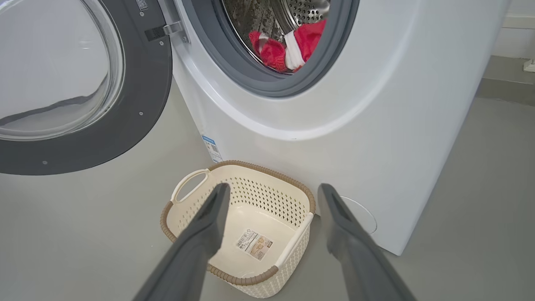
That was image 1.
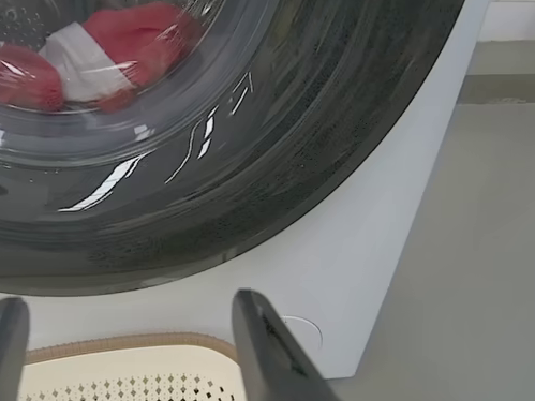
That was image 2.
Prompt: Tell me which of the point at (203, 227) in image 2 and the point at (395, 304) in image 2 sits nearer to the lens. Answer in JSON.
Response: {"estimate": "point at (203, 227) in image 2"}

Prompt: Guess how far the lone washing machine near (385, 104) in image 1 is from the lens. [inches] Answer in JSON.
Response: {"estimate_in": 10.0}

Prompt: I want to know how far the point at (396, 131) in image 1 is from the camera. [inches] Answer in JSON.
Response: {"estimate_in": 10.4}

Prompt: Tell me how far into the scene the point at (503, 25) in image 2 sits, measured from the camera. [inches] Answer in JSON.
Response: {"estimate_in": 61.0}

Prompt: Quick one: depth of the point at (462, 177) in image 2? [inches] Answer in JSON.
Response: {"estimate_in": 40.8}

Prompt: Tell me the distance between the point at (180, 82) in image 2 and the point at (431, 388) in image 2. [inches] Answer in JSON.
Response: {"estimate_in": 17.8}

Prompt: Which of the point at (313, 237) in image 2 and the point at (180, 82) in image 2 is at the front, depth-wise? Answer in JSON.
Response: {"estimate": "point at (180, 82) in image 2"}

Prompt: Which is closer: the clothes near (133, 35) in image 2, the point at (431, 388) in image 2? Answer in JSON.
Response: {"estimate": "clothes near (133, 35) in image 2"}

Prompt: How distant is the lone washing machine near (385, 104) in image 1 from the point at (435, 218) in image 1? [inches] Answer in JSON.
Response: {"estimate_in": 14.4}

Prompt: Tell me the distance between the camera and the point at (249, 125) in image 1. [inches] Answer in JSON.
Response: {"estimate_in": 18.6}

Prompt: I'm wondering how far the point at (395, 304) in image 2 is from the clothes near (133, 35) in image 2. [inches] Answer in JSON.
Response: {"estimate_in": 19.6}

